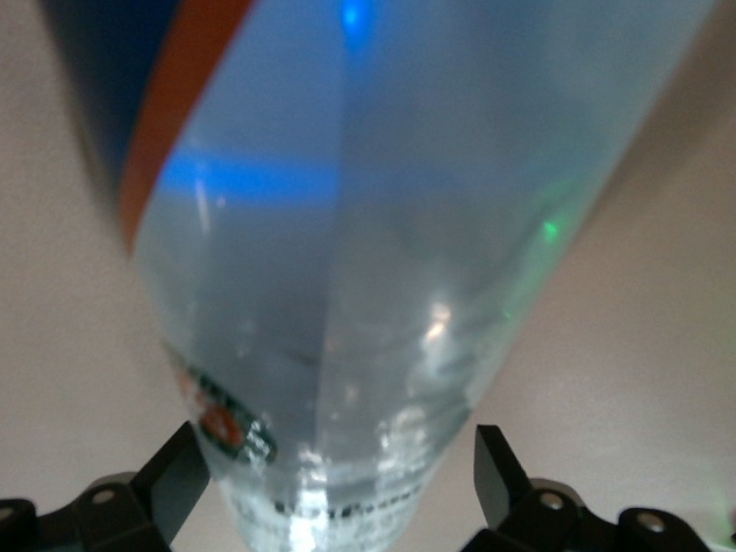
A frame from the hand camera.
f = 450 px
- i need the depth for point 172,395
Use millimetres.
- It's 198 mm away.
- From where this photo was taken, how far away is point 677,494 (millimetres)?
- Its depth is about 368 mm.
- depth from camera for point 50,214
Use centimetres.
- Point 50,214 sits about 12.4 cm away.
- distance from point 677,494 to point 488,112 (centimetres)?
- Just about 41.1 cm.
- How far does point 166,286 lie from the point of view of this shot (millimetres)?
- 142 mm or so.
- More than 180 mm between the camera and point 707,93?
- no
